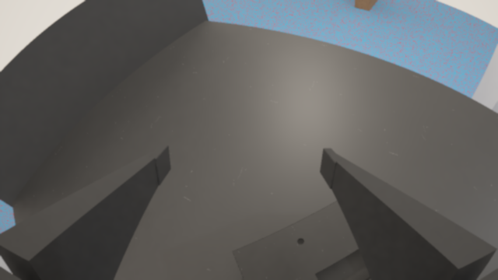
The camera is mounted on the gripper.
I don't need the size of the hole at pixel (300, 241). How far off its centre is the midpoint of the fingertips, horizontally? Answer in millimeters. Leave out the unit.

52

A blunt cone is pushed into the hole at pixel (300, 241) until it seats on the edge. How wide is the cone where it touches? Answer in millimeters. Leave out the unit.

6

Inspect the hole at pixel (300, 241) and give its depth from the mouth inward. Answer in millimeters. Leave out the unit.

4

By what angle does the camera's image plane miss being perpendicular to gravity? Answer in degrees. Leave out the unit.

39

